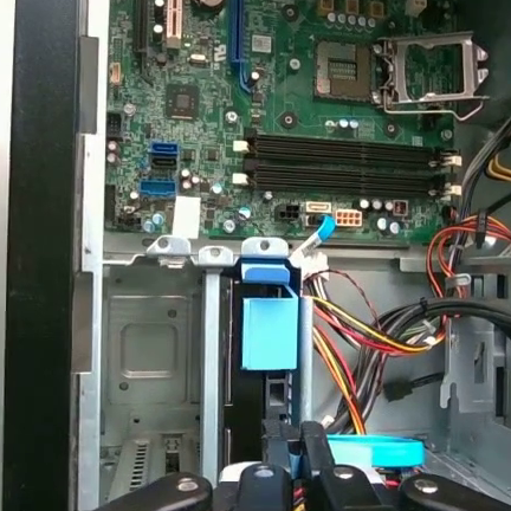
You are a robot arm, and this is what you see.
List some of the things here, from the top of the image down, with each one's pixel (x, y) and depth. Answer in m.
metal CPU socket bracket: [392, 51]; 0.326 m
blue plastic latch: [273, 273]; 0.164 m
blue plastic latch: [270, 325]; 0.171 m
black cable bundle: [368, 373]; 0.279 m

